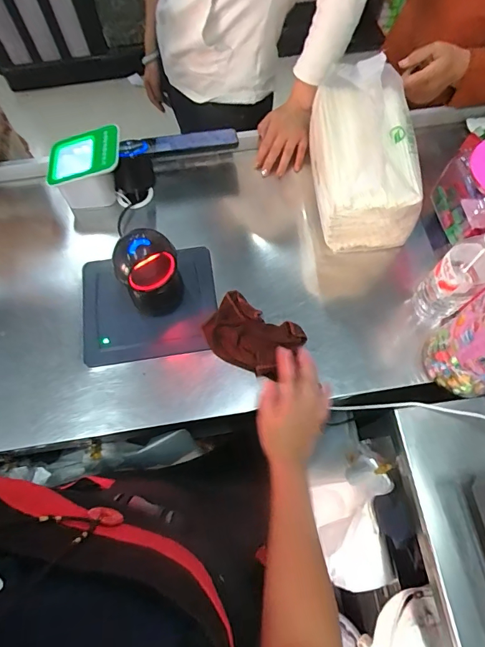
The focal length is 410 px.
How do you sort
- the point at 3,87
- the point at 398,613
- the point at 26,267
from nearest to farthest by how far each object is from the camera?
1. the point at 398,613
2. the point at 26,267
3. the point at 3,87

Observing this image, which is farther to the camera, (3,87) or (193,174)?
(3,87)

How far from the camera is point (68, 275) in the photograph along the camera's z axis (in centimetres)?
102.6

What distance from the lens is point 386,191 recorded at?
0.59 m

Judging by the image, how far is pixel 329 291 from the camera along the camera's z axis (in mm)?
861

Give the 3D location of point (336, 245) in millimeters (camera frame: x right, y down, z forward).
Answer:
(170, -141, 743)

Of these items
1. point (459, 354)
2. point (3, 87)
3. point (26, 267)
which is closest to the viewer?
point (459, 354)

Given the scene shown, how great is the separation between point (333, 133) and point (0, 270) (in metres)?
0.83

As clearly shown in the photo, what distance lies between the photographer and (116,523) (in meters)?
0.30

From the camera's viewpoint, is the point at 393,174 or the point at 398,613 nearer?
the point at 393,174

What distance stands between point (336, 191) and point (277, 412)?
0.34 meters

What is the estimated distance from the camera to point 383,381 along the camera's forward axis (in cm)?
66.7

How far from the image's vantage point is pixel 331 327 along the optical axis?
2.375 feet

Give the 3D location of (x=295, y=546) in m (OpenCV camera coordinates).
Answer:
(0.057, 0.240, 0.440)

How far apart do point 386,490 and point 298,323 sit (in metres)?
0.32

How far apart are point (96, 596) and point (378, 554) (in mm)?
658

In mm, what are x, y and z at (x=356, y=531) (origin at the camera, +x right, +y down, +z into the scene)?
(209, 381, 751)

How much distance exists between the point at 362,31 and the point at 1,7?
1.72 meters

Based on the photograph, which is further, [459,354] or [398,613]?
[398,613]

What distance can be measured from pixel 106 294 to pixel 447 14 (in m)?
0.82

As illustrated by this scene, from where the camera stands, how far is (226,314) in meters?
0.69

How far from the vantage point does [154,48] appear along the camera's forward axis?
1.01m

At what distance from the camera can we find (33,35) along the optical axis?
5.673 ft
